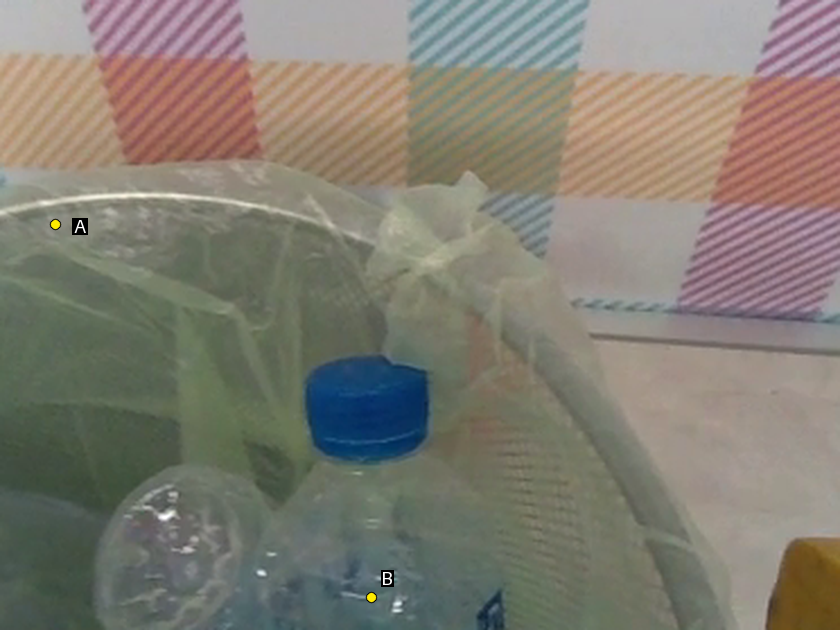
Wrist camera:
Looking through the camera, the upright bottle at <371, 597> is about 22 centimetres away.
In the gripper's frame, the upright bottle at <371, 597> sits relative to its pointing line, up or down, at 10 centimetres down.
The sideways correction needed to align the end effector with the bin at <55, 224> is 7 centimetres left.
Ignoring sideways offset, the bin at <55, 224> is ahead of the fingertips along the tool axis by 16 centimetres.
